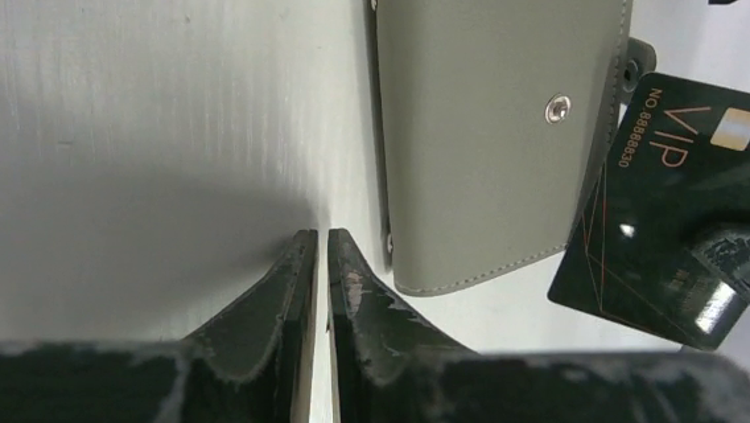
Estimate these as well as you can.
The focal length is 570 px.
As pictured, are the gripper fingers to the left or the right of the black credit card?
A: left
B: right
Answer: A
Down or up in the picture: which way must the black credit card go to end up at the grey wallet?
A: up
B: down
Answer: A
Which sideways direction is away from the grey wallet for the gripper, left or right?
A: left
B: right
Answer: A
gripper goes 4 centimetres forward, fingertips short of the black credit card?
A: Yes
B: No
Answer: B
